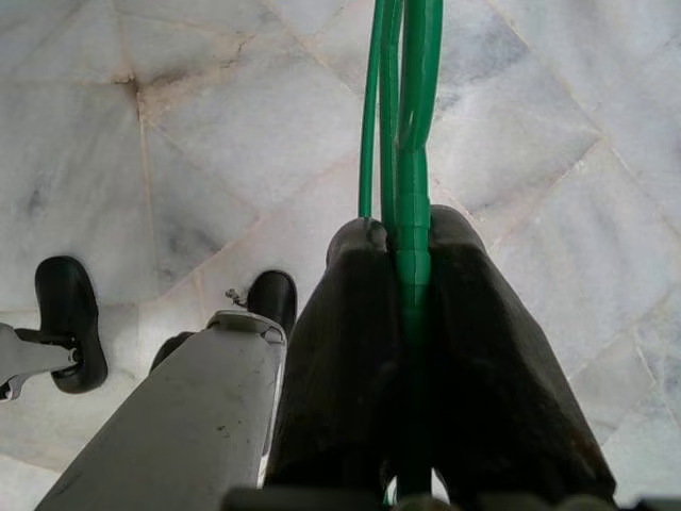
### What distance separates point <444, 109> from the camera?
Somewhere near 64.5 centimeters.

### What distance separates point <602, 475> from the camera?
Somewhere near 6.4 centimeters.

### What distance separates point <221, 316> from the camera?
Somewhere near 44.5 centimeters.

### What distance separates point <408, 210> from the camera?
Somewhere near 7.1 centimeters.

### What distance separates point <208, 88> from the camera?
Somewhere near 61.0 centimeters.

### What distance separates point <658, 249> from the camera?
Somewhere near 69.5 centimeters.

